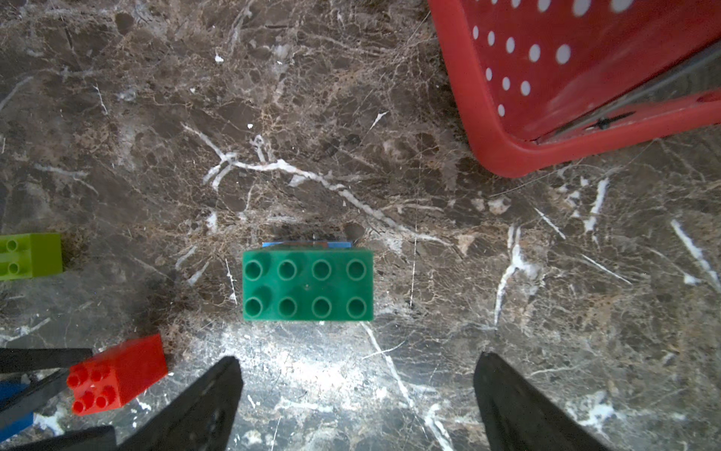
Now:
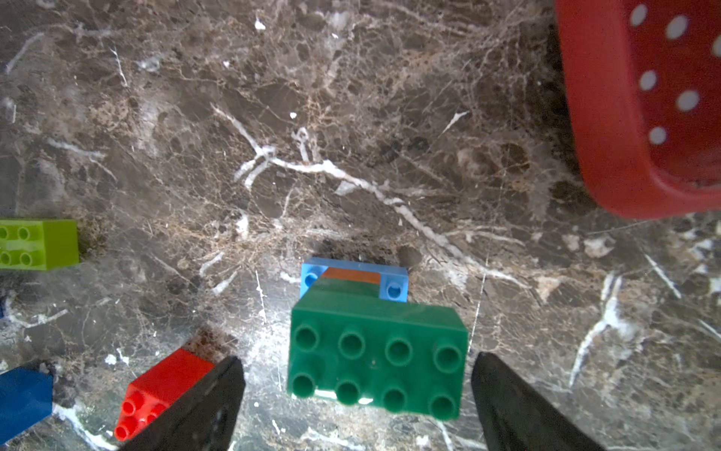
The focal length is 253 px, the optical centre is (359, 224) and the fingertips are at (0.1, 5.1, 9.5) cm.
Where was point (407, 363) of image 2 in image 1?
[327, 278]
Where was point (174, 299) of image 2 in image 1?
[153, 294]
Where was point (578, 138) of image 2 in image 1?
[464, 121]
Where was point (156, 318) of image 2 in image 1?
[136, 314]
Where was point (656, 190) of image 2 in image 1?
[512, 150]
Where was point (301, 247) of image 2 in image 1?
[263, 234]
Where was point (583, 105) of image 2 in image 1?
[461, 97]
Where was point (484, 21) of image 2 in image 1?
[391, 44]
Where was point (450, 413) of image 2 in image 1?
[361, 313]
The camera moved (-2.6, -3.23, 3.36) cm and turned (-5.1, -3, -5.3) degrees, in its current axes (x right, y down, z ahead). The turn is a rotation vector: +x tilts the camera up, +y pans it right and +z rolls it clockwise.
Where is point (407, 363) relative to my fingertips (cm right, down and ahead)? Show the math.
Match in image 1: (327, 278)
Lens distortion: small
Without the rotation = (327, 278) rotated by (5.1, 3, 5.3) degrees = (337, 252)
Disparity in y = 252 − 363 = -111 px
Pixels from centre = 252 − 224 = 28 px
Depth = (focal length × move down − pixels from centre × move ahead) ÷ disparity = (253 × (-3.23) − 28 × 3.36) ÷ (-111) = (-817.19 − 94.08) ÷ (-111) = -911.27 ÷ (-111) = 8.2 cm
Right of the camera ≈ 1.6 cm
Down from the camera ≈ 4.2 cm
From the fingertips = (right, down, depth) − fingertips = (1.6, 4.2, 8.2) − (0.1, 5.1, 9.5) = (1.5, -0.9, -1.3) cm
Would the fingertips close on that exact spot? maybe
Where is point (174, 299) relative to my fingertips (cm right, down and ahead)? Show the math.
Match in image 1: (153, 294)
Lens distortion: small
Without the rotation = (153, 294) rotated by (5.1, 3, 5.3) degrees = (173, 251)
Disparity in y = 251 − 299 = -48 px
Pixels from centre = 251 − 224 = 27 px
Depth = (focal length × move down − pixels from centre × move ahead) ÷ disparity = (253 × (-3.23) − 27 × 3.36) ÷ (-48) = (-817.19 − 90.72) ÷ (-48) = -907.91 ÷ (-48) = 18.9 cm
Right of the camera ≈ -13.8 cm
Down from the camera ≈ 5.2 cm
From the fingertips = (right, down, depth) − fingertips = (-13.8, 5.2, 18.9) − (0.1, 5.1, 9.5) = (-13.9, 0.1, 9.4) cm
Would the fingertips close on that exact spot? no
